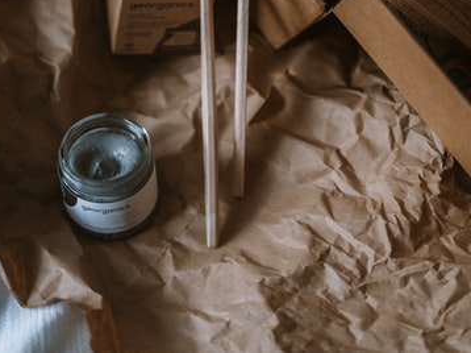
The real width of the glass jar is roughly 5.0 centimeters.
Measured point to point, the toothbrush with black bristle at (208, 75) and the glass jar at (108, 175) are 7.5 centimeters apart.
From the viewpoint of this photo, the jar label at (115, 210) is 74.3 centimeters away.
